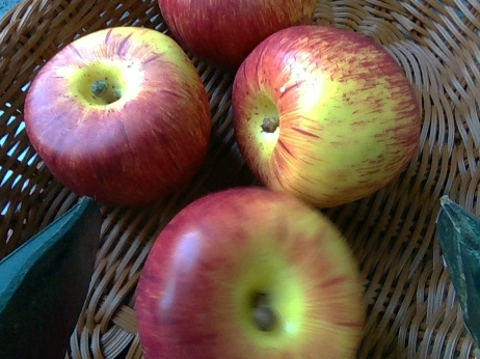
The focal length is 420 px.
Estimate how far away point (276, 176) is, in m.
0.156
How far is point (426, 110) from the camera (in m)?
0.223
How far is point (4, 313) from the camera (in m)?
0.064
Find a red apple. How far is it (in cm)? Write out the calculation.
Pixel: (251, 285)
Edges: (140, 278), (361, 278)
Size in the image = 361 - 140 = 221 px
Real size: about 6.4 cm
Distance = focal length * real size / size in the image = 420 * 6.4 / 221 = 12.2 cm
